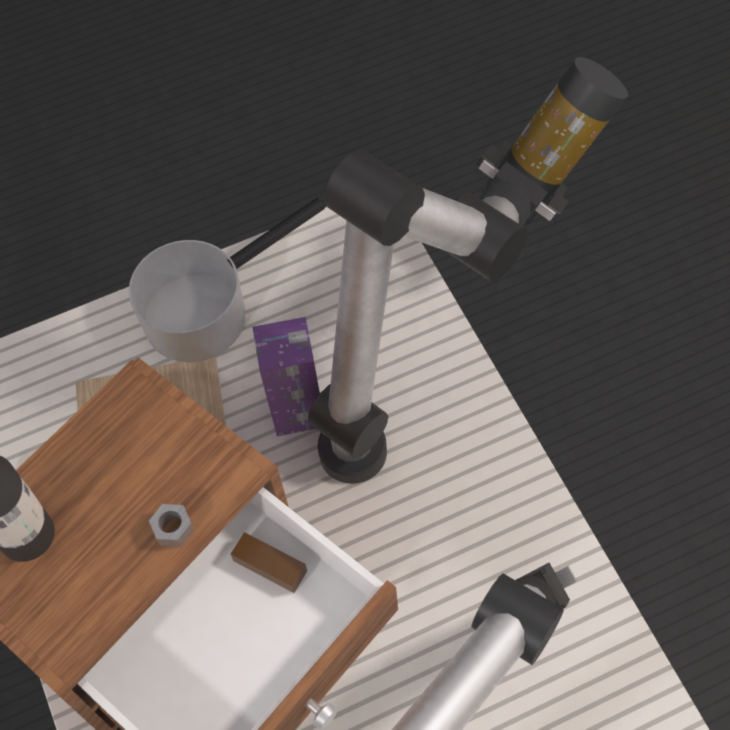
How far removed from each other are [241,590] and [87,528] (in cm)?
18.2

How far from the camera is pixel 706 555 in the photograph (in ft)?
8.60

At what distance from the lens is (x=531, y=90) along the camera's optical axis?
326.9cm

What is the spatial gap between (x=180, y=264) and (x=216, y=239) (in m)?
1.12

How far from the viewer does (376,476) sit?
5.983 feet

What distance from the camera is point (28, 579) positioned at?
126.9 cm

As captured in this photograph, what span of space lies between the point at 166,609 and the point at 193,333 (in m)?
0.60

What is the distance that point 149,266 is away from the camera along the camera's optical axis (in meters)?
1.94

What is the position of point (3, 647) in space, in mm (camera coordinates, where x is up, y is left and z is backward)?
(-600, 767, -2606)

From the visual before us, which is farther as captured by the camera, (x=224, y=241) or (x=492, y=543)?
(x=224, y=241)

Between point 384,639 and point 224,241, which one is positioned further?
point 224,241

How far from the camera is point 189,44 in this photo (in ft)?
11.20

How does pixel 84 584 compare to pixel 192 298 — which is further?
pixel 192 298

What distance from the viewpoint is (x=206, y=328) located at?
1.86 meters

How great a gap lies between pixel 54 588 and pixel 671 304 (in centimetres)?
200.3

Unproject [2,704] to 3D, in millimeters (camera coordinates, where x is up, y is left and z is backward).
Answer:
(-704, 751, -2547)

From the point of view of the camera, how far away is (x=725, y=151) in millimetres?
3137
